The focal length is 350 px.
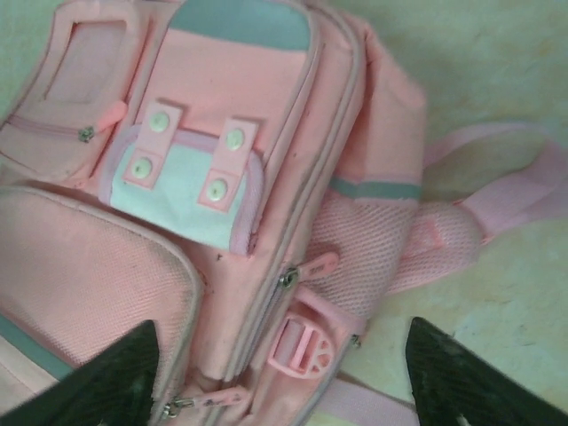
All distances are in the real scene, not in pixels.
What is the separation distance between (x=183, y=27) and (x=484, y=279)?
10.25 inches

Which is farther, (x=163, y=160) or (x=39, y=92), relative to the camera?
(x=39, y=92)

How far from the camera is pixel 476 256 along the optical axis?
0.225m

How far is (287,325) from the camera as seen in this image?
19.6 centimetres

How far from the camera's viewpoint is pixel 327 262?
19.9 centimetres

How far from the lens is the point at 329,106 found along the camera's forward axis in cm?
19.8

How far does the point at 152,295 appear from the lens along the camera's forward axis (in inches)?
7.58

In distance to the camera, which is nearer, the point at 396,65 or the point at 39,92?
the point at 396,65

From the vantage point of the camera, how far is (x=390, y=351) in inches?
9.12

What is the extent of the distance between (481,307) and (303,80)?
0.585 feet

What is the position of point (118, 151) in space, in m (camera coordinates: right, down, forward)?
(-0.109, -0.040, 0.224)

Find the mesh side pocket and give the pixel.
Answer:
(364,240)

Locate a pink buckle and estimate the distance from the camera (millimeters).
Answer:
(301, 347), 193 millimeters

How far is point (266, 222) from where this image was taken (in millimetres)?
187

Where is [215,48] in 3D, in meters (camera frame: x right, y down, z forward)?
(-0.045, -0.105, 0.221)

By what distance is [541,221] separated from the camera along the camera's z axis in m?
0.216

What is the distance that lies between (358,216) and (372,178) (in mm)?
25

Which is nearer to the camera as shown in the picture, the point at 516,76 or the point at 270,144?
the point at 270,144

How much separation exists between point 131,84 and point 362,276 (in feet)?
0.673
